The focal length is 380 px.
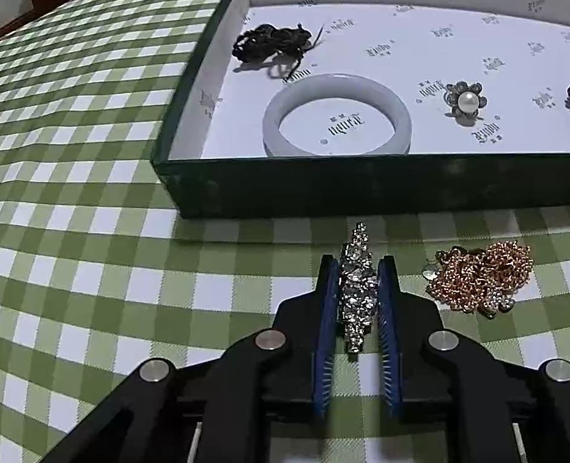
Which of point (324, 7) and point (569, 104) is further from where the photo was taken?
point (324, 7)

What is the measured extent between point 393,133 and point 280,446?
139 mm

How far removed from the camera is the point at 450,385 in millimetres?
67

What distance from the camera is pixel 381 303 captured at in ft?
0.336

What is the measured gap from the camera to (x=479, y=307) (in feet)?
0.385

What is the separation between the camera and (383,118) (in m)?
0.171

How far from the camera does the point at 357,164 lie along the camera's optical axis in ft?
0.381

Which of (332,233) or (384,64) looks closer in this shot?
(332,233)

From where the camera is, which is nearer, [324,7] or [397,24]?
[397,24]

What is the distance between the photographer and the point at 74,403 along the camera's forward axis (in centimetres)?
11.2

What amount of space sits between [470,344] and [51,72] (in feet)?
1.050

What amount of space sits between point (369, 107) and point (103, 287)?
5.81 inches

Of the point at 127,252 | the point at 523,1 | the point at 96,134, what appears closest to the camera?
the point at 127,252

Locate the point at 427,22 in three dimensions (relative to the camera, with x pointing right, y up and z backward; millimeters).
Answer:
(99, 149, -225)

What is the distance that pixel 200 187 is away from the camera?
0.131m

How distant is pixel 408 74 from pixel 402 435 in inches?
7.11

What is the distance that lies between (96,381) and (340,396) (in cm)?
8.6

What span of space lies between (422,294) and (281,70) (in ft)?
0.480

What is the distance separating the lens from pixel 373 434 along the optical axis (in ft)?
0.333

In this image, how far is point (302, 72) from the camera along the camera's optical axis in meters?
0.198

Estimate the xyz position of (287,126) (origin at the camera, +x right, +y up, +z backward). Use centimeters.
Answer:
(0.0, 4.9, -17.3)

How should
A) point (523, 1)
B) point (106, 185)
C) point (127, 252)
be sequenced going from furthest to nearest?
point (523, 1)
point (106, 185)
point (127, 252)

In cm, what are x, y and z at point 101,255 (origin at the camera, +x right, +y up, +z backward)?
(-7.8, -1.3, -14.6)
